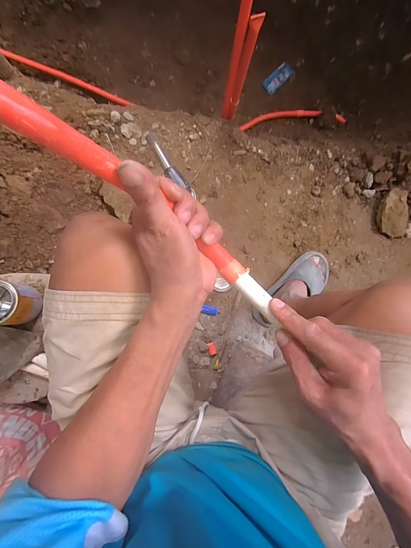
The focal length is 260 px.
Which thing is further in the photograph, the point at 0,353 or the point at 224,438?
the point at 0,353

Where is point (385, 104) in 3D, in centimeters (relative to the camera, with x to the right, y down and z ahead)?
(66.0, -62.0, 96.0)

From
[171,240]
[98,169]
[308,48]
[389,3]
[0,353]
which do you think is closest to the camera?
[98,169]

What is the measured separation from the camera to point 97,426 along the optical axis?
0.765ft

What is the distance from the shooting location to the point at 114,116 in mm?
745

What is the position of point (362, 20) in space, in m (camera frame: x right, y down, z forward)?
(0.535, -0.861, 0.892)

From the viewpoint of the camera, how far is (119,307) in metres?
0.256

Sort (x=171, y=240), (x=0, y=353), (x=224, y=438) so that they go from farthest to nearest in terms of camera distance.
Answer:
(x=0, y=353)
(x=224, y=438)
(x=171, y=240)

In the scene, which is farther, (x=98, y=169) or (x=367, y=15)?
(x=367, y=15)

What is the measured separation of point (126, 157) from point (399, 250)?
926 millimetres

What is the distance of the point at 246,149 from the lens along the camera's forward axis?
81.9 cm

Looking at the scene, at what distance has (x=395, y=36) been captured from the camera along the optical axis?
34.49 inches

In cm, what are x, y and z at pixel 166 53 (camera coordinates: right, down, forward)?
(-15.0, -84.9, 101.1)

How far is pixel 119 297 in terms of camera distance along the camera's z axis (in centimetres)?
25.4

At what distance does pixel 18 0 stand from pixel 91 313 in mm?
1407

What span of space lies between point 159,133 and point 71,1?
2.314 feet

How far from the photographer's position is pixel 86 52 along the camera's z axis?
1015 millimetres

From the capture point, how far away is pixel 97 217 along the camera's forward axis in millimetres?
272

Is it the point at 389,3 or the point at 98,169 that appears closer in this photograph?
the point at 98,169

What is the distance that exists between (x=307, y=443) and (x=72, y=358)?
0.303 m

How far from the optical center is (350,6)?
2.909ft

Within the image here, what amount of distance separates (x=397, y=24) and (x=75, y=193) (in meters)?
1.155

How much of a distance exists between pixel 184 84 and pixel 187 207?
1.028 meters
